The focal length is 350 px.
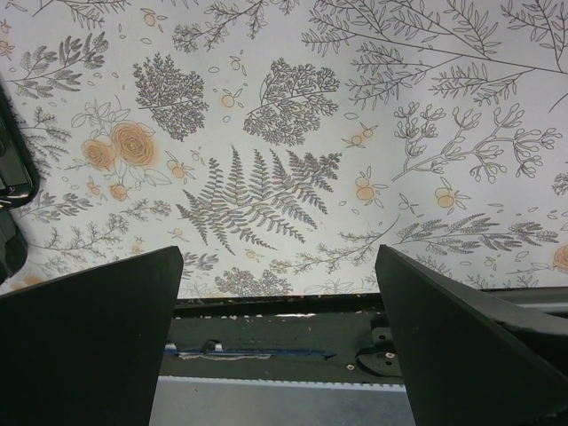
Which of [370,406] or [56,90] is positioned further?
[370,406]

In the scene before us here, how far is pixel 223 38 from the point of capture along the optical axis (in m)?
0.227

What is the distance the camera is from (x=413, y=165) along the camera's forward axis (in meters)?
0.244

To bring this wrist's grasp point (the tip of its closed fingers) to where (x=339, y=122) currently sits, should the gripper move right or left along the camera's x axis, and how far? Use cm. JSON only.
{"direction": "right", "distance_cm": 4.1}

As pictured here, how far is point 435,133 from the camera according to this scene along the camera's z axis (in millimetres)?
229

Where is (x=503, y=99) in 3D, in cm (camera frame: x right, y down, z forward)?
(13.4, -6.9, 20.8)

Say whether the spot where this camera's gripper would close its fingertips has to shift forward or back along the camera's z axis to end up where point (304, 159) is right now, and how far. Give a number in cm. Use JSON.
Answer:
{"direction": "forward", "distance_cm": 11.2}

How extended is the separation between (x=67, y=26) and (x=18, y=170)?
14.6 centimetres

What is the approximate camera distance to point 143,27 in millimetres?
235

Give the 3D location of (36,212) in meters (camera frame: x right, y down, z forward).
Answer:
(-0.263, -0.002, 0.369)

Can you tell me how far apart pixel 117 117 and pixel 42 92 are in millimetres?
68

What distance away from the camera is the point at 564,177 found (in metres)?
0.225

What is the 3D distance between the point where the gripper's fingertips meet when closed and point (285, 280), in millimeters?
192

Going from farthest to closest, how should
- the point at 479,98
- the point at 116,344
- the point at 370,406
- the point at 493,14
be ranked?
the point at 370,406 → the point at 479,98 → the point at 493,14 → the point at 116,344

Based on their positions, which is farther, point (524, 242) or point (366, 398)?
point (366, 398)

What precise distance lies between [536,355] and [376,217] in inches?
8.59

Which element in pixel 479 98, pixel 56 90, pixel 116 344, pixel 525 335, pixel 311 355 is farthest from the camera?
pixel 311 355

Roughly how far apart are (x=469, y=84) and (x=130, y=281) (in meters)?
0.215

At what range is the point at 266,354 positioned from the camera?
0.403 m

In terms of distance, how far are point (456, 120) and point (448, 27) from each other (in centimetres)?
5.5

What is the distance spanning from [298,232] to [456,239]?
12.6 centimetres

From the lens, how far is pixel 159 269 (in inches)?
4.61

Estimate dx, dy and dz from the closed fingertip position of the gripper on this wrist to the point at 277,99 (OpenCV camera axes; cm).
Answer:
(-0.1, -9.7, 9.2)

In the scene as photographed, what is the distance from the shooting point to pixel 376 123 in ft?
0.768

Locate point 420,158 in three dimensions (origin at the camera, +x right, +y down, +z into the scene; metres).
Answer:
(0.095, -0.039, 0.240)

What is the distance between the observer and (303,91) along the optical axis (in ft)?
0.767

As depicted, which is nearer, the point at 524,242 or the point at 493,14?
the point at 493,14
